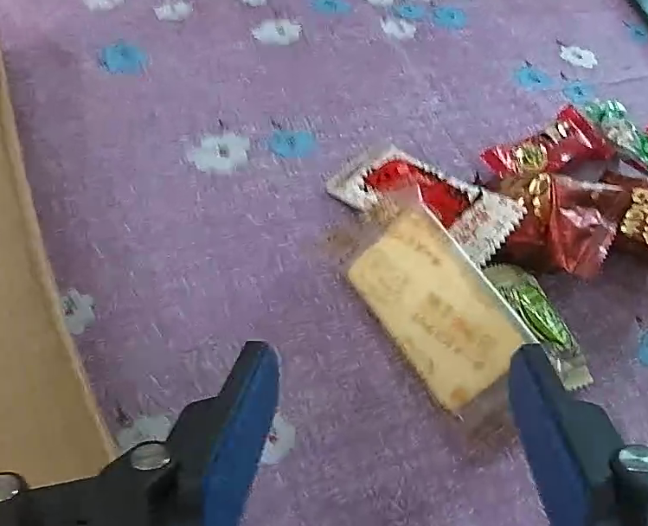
[request] From this vantage point, how far off is the surface at (x=625, y=339)?
[reply] 7.4 inches
[request] Given the purple flowered cloth at (x=245, y=103) and the surface at (x=308, y=277), return the one closer to the camera.
[reply] the surface at (x=308, y=277)
[request] State how much farther from the camera the surface at (x=635, y=105) is than the surface at (x=559, y=260).
[reply] 3.8 inches
